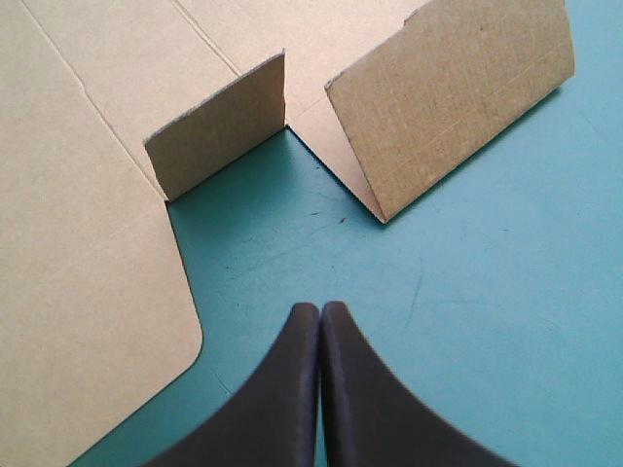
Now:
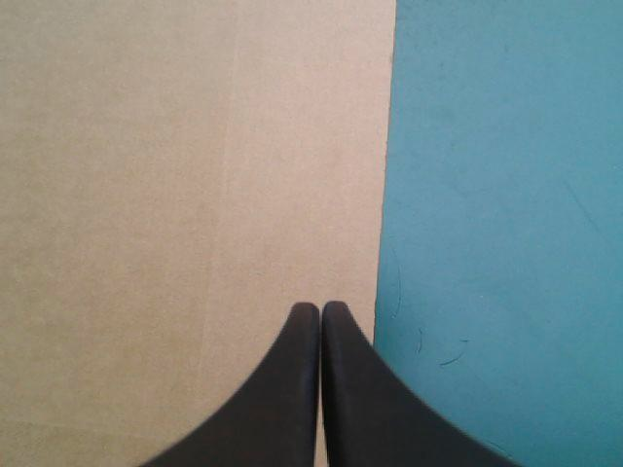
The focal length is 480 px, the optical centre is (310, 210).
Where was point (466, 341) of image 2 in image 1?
[510, 229]
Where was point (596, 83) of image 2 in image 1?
[595, 37]
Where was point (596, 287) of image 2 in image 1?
[620, 185]
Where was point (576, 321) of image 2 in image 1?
[608, 212]
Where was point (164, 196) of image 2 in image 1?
hidden
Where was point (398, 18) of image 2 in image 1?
out of view
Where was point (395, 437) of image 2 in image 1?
on the gripper
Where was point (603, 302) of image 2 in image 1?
out of view
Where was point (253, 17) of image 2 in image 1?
out of view
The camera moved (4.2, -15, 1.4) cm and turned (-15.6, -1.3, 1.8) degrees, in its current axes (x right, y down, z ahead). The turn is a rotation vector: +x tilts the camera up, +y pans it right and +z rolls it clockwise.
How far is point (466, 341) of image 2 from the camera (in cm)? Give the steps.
Same point in image 1: (510, 229)
Lens distortion: small
Without the rotation = (510, 229) rotated by (15.6, 1.3, -1.8) degrees = (527, 89)
Parallax in y = 89 - 341 = -252 px
Pixels from centre = 89 - 210 = -121 px
Depth = (focal length * move down - pixels from centre * move ahead) / parallax = (480 * (-15) - (-121) * 1.4) / (-252) = (-7200 - (-169.4)) / (-252) = -7030.6 / (-252) = 27.9 cm
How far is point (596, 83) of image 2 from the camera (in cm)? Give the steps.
Same point in image 1: (595, 37)
Lens distortion: small
Without the rotation = (595, 37) rotated by (15.6, 1.3, -1.8) degrees = (648, -147)
Parallax in y = -147 - 83 = -230 px
Pixels from centre = -147 - 210 = -357 px
Depth = (focal length * move down - pixels from centre * move ahead) / parallax = (480 * (-15) - (-357) * 1.4) / (-230) = (-7200 - (-499.8)) / (-230) = -6700.2 / (-230) = 29.1 cm
